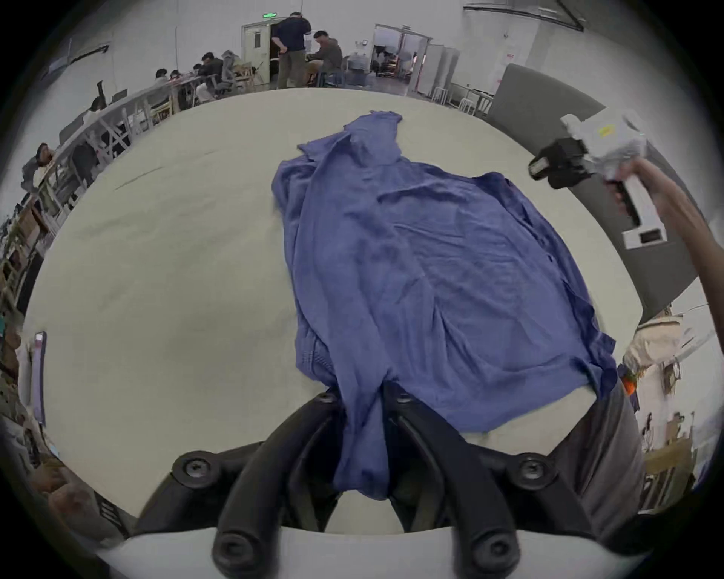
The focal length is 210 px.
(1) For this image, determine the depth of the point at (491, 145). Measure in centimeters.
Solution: 57.2
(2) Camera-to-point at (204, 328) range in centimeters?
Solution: 14.5
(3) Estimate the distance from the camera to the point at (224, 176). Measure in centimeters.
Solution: 25.0
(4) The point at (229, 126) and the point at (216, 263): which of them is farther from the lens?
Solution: point at (229, 126)
